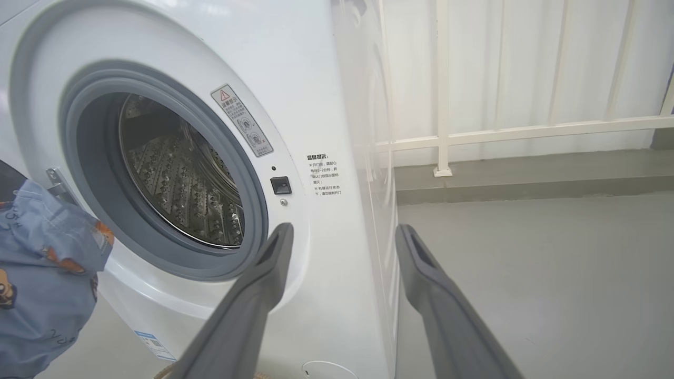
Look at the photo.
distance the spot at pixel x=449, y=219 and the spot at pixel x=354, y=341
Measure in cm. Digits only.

70.8

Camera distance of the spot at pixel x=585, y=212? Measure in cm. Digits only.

82.1

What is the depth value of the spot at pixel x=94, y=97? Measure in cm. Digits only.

30.5

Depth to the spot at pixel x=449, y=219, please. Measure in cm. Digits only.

95.5

